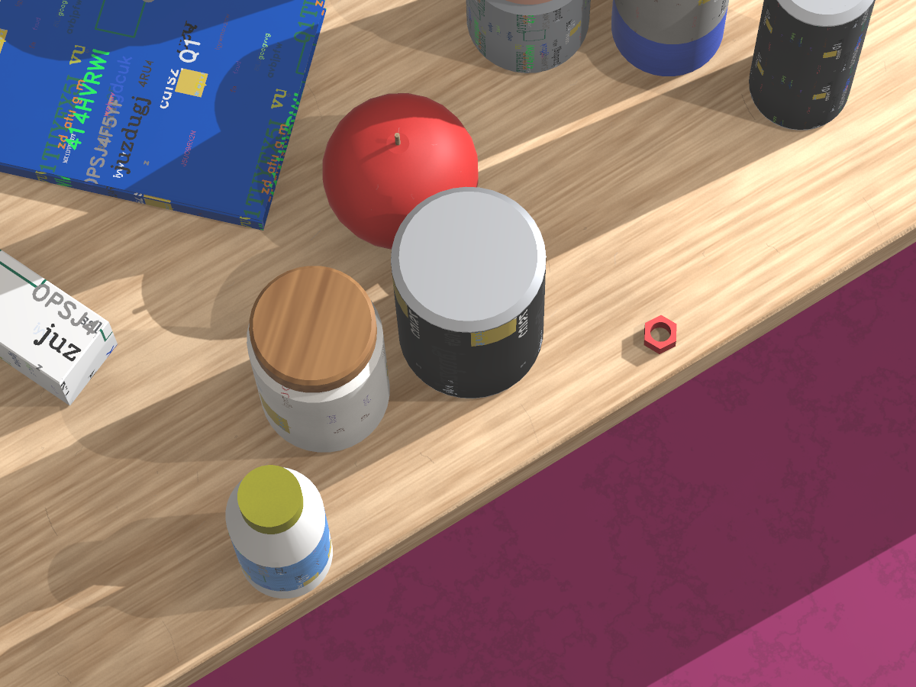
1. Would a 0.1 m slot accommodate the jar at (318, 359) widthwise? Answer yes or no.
yes
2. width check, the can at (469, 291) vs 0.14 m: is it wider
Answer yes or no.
no
